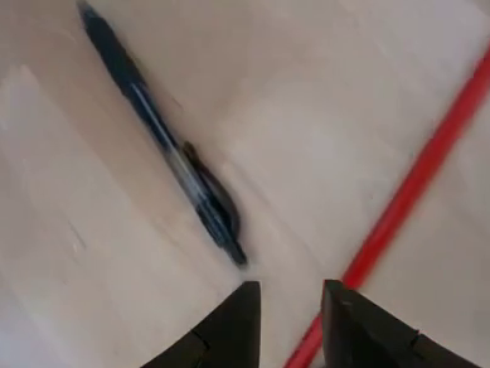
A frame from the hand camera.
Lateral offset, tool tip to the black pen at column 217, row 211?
Estimate: 0.025 m to the left.
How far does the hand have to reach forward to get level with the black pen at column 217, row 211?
Close to 0.054 m.
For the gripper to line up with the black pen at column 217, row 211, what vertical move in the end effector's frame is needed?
Move 0.008 m up.
